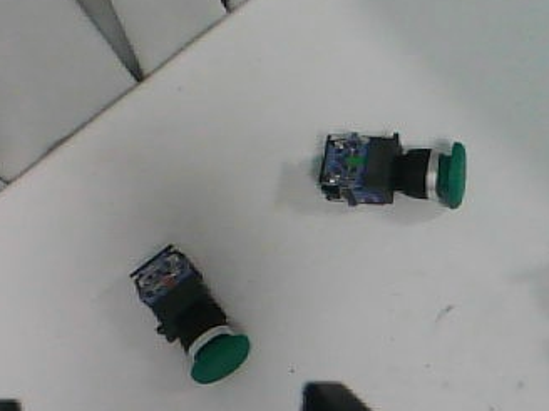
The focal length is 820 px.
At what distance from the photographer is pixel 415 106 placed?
19.92 inches

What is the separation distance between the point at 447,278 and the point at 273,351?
104 millimetres

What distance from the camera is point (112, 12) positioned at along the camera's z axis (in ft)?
1.544

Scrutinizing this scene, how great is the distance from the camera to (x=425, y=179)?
46.0cm

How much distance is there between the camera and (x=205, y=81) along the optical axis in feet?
1.774

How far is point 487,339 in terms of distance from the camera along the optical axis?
17.82 inches

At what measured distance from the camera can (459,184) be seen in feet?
1.515

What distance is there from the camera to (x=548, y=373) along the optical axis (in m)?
0.441

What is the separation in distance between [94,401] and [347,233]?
177 mm

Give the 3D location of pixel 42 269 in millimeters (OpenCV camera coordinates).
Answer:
(-146, 41, 505)

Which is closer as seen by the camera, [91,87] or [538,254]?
[538,254]

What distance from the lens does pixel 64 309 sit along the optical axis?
1.620ft

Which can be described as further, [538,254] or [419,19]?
[419,19]

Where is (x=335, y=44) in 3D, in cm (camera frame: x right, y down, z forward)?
(3.9, -10.3, 53.1)

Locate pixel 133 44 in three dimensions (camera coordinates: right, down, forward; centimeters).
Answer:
(-8.8, -10.1, 50.6)

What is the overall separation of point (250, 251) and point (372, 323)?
83 millimetres

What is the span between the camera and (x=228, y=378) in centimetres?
46.3

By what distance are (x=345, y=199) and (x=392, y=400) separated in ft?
0.380

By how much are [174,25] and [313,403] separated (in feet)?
1.427

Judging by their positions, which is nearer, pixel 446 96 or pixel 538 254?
pixel 538 254

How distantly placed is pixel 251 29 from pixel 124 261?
178mm
